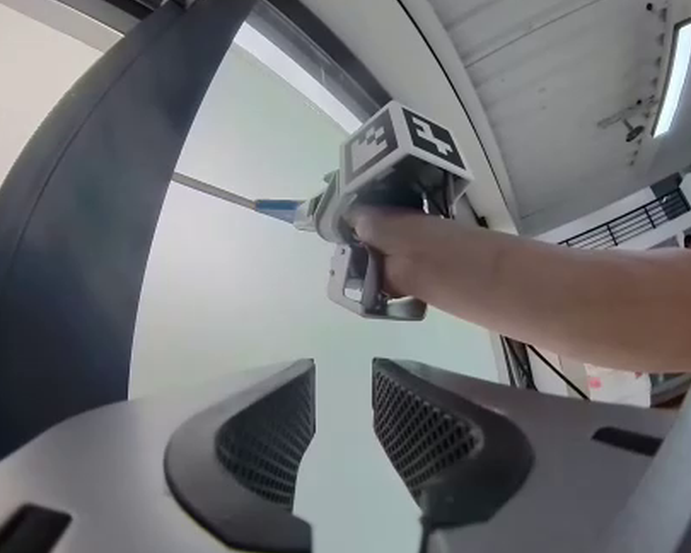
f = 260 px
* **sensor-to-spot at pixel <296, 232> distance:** 41.8 cm
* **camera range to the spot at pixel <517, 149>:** 189.0 cm
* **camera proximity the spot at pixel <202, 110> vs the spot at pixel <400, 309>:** the spot at pixel <400, 309>
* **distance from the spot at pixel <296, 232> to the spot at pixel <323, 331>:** 16.6 cm
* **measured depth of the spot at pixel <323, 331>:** 40.1 cm
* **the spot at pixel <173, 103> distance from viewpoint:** 16.4 cm
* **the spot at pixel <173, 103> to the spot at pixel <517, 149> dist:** 261.6 cm
